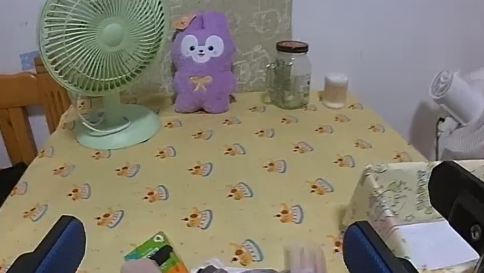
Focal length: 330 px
Considering the gripper fingers open to 9.1 centimetres, is the purple plush rabbit too wide to fit between them? (Y/N)
Answer:
Y.
For the purple plush rabbit, the stationary target, which direction must the pale green desk fan be moved horizontally in the image?
Answer:
Right.
Horizontal centring check: should the small green-and-orange carton at (156, 255) move left or right, with the camera held still?
Answer:
Right.
The purple plush rabbit stays put; to reach it, must the pale green desk fan move farther from the camera or closer to it?
Answer:
Farther.
On the screen, to get to the purple plush rabbit, which vertical direction does the small green-and-orange carton at (156, 255) need to take?
Answer:
Up.
Looking at the purple plush rabbit, would the small green-and-orange carton at (156, 255) have to come closer to the camera or go farther from it to end up there?
Answer:
Farther.
Up or down in the image: which way must the small green-and-orange carton at (156, 255) move to reach the pale green desk fan?
Answer:
Up.
